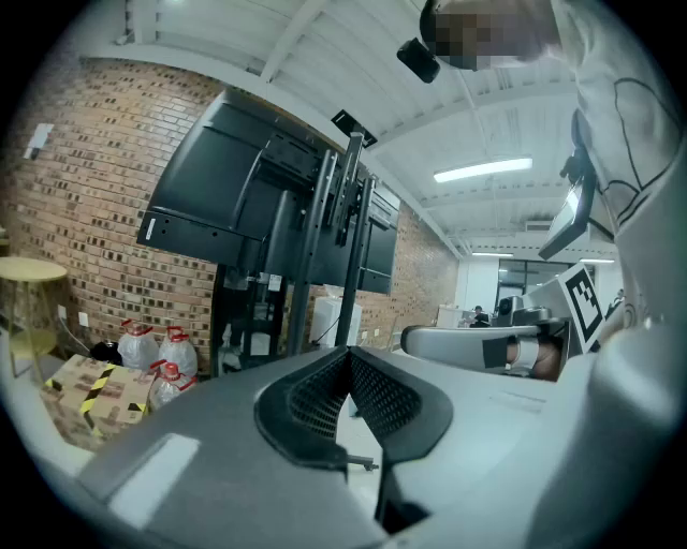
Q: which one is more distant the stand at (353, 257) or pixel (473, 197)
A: pixel (473, 197)
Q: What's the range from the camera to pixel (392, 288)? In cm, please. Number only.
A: 212.8
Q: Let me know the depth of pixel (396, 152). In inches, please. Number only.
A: 65.1
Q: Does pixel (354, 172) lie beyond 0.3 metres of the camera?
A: Yes
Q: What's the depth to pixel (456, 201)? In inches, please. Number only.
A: 83.6
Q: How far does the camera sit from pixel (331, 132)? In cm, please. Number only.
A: 135.7
